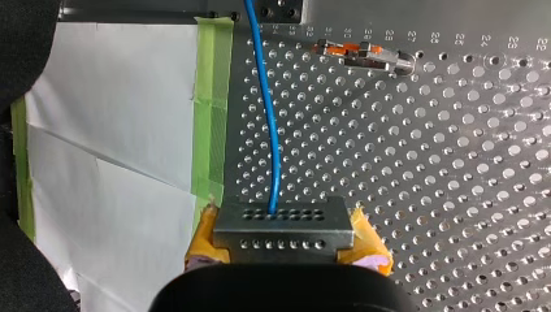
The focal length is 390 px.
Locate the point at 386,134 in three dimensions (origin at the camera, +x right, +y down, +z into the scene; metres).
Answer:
(0.105, -0.031, 0.377)

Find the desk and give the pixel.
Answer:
(455, 161)

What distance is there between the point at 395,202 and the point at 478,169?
0.079m

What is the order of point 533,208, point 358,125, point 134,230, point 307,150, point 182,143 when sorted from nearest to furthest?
point 533,208, point 358,125, point 307,150, point 182,143, point 134,230

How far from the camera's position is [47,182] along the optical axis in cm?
68.3

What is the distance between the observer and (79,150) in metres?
0.607

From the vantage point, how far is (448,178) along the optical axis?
357mm

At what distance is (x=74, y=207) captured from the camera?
2.179 ft

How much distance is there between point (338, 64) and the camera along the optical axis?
0.388 metres

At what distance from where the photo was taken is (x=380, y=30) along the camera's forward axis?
364mm

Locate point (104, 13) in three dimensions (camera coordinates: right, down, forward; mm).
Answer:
(-239, -212, 544)

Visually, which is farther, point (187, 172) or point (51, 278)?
point (51, 278)

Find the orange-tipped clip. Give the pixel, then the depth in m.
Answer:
[360,55], 0.214 m

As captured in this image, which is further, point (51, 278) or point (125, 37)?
point (51, 278)

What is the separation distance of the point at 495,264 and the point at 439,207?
0.068 m

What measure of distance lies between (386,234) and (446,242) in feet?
0.181

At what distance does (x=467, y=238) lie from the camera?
0.358 meters

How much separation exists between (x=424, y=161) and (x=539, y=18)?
5.64 inches

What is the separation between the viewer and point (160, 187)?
541 mm
